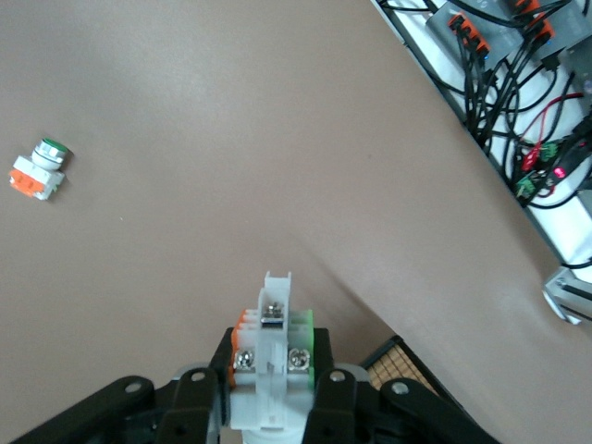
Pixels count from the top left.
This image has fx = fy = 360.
estimated depth of the spot at pixel 536,305:
20.0 inches
estimated depth of the spot at pixel 314,319:
18.6 inches
estimated depth of the spot at pixel 51,179:
15.6 inches
estimated depth of the spot at pixel 522,380:
20.6 inches
estimated depth of the spot at pixel 158,42:
15.9 inches
estimated depth of the spot at pixel 186,274:
17.6 inches
